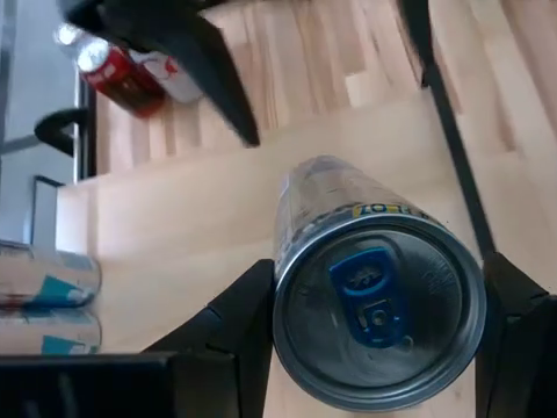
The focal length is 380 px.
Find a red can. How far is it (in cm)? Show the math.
Position in the image: (118, 79)
Endpoints: (105, 94), (133, 63)
Apparent size = √((133 - 105)² + (94 - 63)²) = 42 px
True size ≈ 5.9 cm
Depth = focal length · true size / apparent size = 380 · 5.9 / 42 = 53.4 cm
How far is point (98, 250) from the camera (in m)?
0.38
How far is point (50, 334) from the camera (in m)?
0.30
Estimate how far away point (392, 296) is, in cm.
8.6
